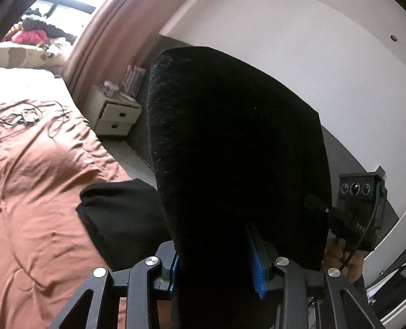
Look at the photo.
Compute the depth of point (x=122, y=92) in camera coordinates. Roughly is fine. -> 135 cm
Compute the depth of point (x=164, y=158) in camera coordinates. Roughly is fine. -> 10 cm
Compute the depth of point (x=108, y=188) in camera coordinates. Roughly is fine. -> 40 cm
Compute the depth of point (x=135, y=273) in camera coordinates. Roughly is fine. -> 6 cm
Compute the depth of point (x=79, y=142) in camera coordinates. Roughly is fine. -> 55 cm
